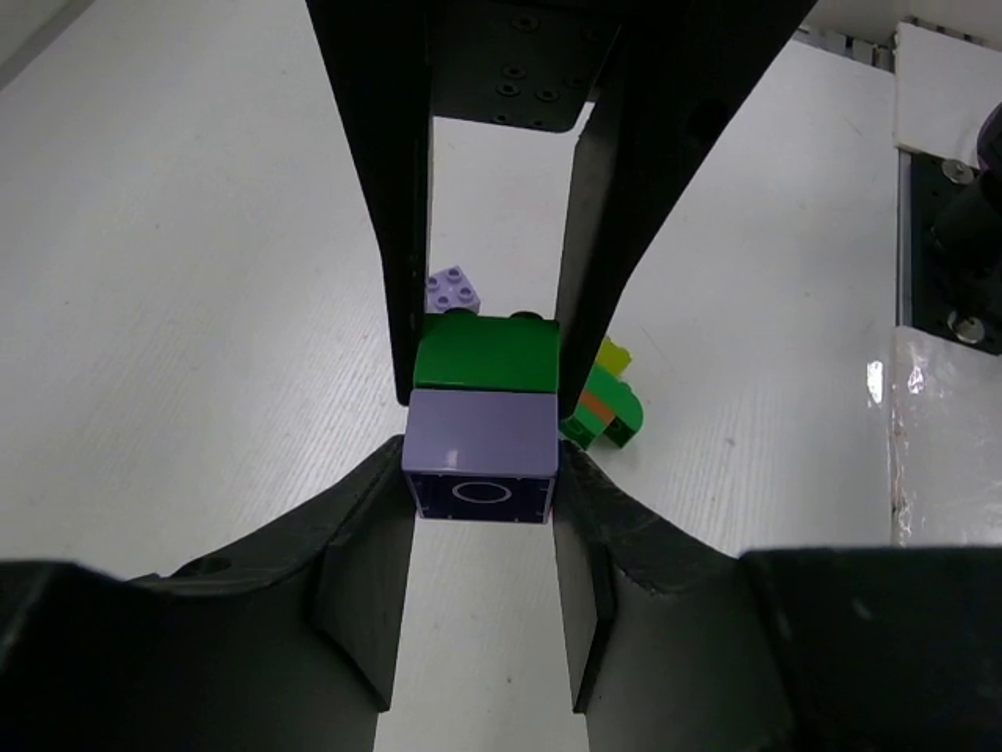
What's the minimum gripper opening that fits around the purple brick located at (481,453) in meters? A rough figure will do. Leave out the unit. 0.03
What's the overall length of the green brick located at (467,351) in meters? A rough figure will do. Leave out the unit. 0.03
What's the camera's distance to the purple brick located at (481,453) in meters? A rough figure will do. Leave out the unit. 0.12
